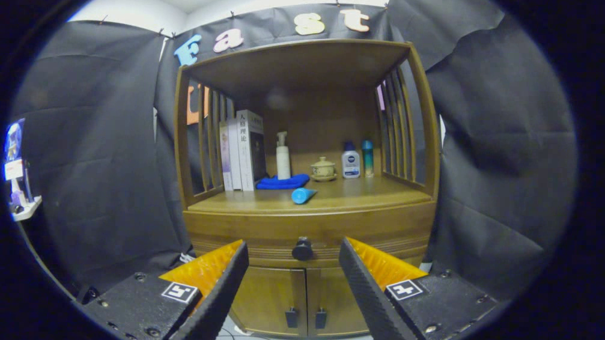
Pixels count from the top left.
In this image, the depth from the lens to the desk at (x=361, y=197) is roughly 16.1 inches.
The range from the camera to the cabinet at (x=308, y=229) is 13.8 inches.
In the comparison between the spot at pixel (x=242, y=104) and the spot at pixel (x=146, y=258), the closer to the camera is the spot at pixel (x=242, y=104).
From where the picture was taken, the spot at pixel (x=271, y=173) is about 28.0 inches away.
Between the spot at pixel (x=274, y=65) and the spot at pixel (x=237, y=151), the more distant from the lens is the spot at pixel (x=237, y=151).
